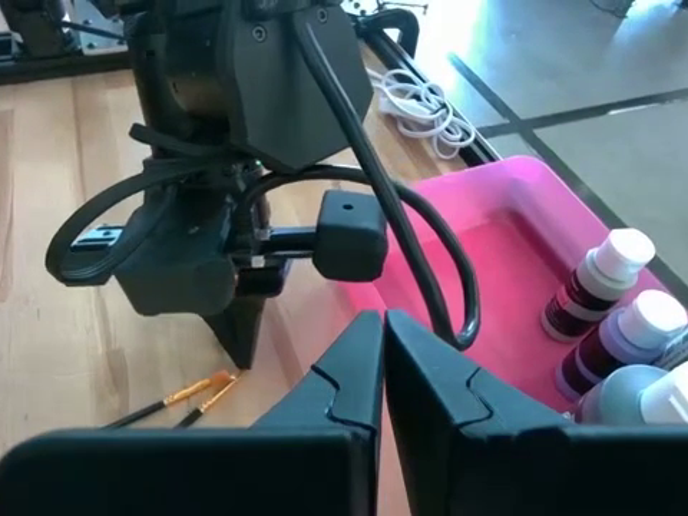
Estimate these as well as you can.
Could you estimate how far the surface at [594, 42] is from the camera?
2537 mm

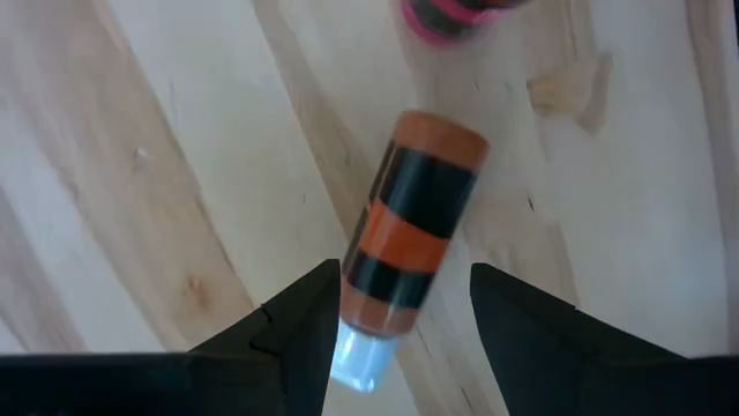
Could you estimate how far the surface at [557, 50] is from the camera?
149 mm

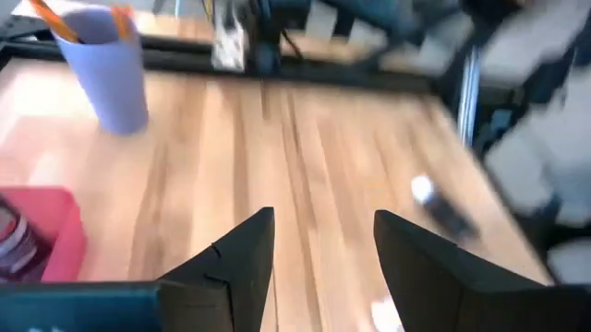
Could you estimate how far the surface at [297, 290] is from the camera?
314 mm

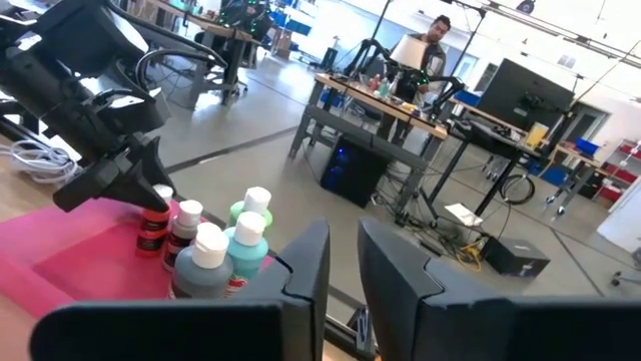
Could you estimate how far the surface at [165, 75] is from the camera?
3435 mm

